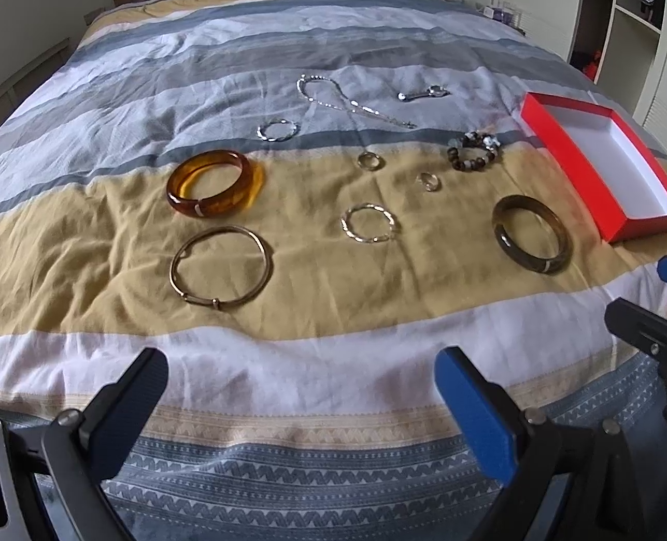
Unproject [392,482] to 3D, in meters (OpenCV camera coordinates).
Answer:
(0.031, 0.103, 0.129)

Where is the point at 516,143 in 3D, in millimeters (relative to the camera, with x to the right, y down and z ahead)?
(205, -135, 288)

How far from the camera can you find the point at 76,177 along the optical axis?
260 mm

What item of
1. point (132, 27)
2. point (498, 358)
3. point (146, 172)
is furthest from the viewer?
point (132, 27)

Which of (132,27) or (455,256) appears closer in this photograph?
(455,256)

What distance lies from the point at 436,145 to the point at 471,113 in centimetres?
9.7

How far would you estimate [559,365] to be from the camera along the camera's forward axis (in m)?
0.163

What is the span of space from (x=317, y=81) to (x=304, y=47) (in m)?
0.165

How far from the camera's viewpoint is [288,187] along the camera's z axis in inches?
9.71

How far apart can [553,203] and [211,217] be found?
0.309 metres

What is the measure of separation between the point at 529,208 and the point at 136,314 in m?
0.324

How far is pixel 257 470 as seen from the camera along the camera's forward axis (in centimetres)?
12.3

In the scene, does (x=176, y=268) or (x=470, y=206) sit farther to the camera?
(x=470, y=206)

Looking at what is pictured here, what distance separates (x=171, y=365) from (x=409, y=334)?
13.8cm

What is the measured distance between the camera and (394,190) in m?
0.250

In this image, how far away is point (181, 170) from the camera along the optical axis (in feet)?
0.819

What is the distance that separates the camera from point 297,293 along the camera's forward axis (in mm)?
195

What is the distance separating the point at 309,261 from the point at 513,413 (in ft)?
0.527

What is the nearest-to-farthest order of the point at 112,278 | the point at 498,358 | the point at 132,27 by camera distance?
1. the point at 498,358
2. the point at 112,278
3. the point at 132,27

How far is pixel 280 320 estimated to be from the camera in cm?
18.5

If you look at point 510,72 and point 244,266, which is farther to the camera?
point 510,72

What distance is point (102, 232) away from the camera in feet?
0.715

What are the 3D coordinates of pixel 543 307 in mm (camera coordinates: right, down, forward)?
(144, 26, 182)
